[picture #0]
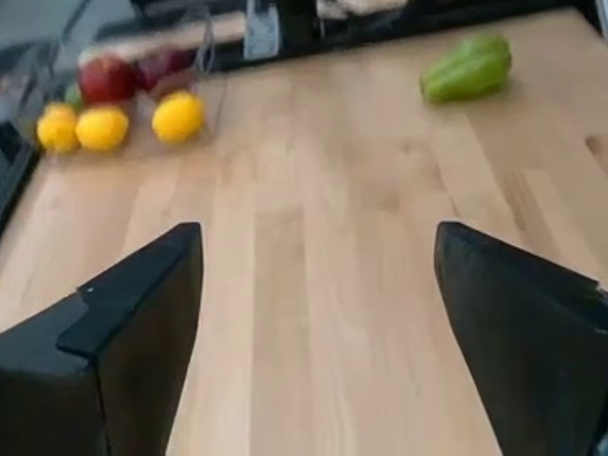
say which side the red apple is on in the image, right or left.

left

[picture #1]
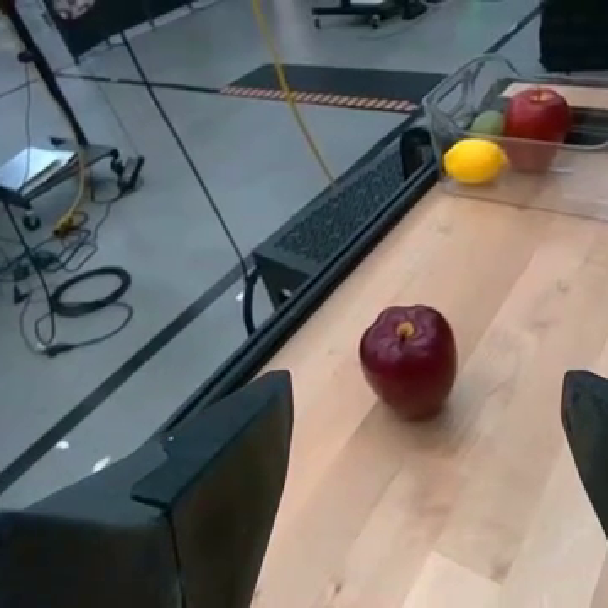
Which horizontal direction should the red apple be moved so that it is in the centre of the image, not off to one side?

left

